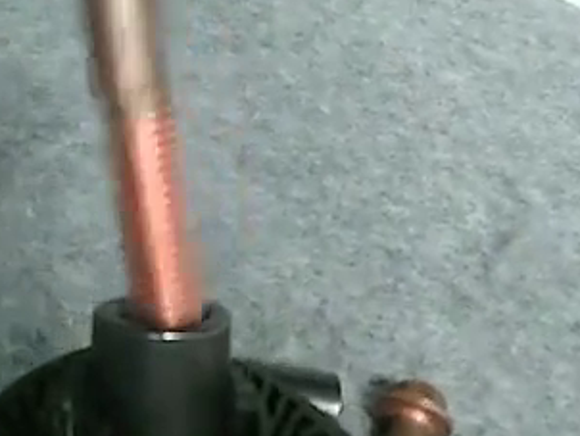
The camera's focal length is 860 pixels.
The camera is separated from the black sleeve at (150, 415) by 10.9cm.
Point (27, 6) appears at a camera distance of 32.7cm.
Looking at point (106, 248) and point (329, 171), what sits nearer the lens is point (106, 248).
A straight line from point (20, 114) to the black sleeve at (150, 415) would be 19.7cm long.
The distance between the lens and point (279, 104) is 32.2cm.
